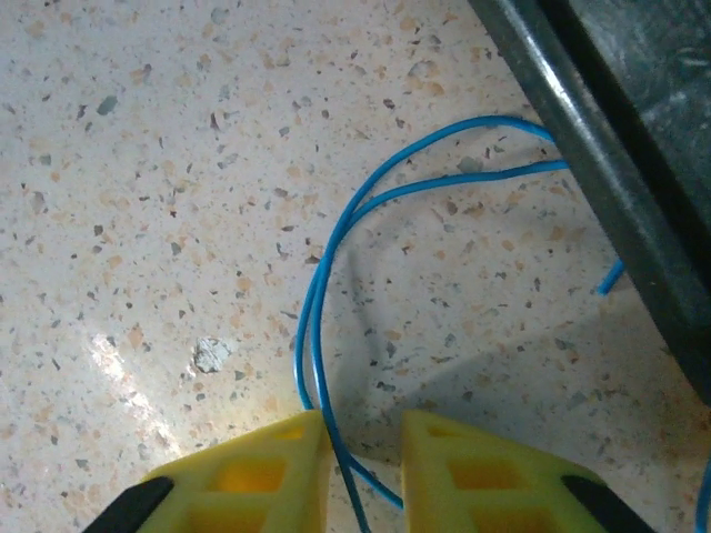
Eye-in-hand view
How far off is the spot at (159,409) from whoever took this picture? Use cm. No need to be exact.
It's 10 centimeters away.
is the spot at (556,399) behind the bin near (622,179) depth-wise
yes
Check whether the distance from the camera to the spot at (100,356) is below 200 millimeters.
yes
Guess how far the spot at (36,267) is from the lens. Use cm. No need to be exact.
Its depth is about 10 centimeters.
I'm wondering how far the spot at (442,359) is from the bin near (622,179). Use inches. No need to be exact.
They're about 2 inches apart.
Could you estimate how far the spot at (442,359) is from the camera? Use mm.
Estimated at 93 millimeters.
